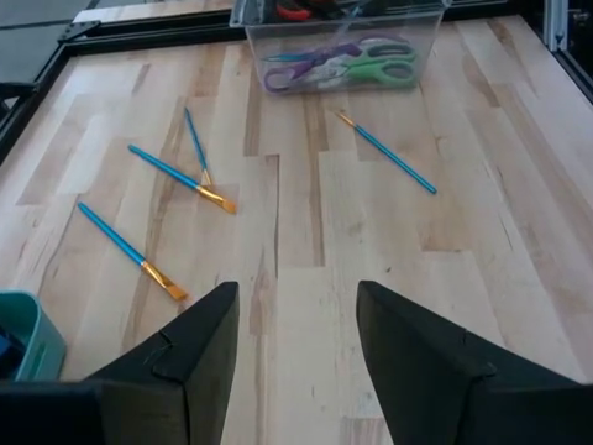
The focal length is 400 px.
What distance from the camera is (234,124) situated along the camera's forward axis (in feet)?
1.67

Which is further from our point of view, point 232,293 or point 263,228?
point 263,228

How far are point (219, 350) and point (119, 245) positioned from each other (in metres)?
0.36

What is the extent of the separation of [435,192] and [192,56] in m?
0.44

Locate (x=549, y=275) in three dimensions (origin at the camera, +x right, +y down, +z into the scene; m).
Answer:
(0.212, 0.044, 0.354)

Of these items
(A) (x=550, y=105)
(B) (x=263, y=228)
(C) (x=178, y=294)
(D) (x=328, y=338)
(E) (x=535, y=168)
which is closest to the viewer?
(D) (x=328, y=338)

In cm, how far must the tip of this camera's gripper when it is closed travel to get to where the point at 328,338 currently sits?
22.9

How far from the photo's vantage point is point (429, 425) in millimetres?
73

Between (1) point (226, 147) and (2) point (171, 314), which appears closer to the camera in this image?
(2) point (171, 314)

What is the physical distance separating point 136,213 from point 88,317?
0.404ft

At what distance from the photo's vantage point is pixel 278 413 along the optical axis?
29.1cm

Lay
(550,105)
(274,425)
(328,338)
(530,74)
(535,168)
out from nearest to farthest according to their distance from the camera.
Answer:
(274,425) → (328,338) → (535,168) → (550,105) → (530,74)

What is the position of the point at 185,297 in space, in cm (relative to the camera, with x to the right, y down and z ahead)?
(-10.0, 6.7, 35.3)

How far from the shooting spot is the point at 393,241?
0.38m

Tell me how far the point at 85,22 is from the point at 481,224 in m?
0.72

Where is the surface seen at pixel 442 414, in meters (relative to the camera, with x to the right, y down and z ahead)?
(0.024, 0.032, 0.068)

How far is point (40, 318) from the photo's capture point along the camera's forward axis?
279mm

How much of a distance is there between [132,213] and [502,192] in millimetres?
381

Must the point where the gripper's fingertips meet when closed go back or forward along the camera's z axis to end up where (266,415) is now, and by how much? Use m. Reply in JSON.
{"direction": "forward", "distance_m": 0.180}

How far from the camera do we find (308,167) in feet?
1.48

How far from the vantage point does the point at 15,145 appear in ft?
1.66

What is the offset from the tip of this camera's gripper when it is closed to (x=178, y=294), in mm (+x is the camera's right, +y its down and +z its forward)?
(-107, 45, 242)

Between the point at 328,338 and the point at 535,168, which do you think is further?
the point at 535,168

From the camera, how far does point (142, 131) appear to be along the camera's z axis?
51.0 centimetres

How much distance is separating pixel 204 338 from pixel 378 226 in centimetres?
33.8

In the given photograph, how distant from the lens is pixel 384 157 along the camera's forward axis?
45.4 cm

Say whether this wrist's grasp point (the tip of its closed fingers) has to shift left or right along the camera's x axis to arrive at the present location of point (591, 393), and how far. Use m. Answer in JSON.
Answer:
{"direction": "right", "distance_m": 0.029}
